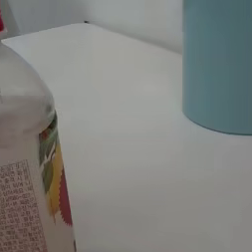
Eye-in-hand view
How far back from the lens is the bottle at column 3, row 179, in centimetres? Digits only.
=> 17.9
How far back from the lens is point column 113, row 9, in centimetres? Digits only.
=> 90.5
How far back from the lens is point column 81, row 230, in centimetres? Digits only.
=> 32.4
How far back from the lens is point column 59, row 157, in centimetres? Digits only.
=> 20.7
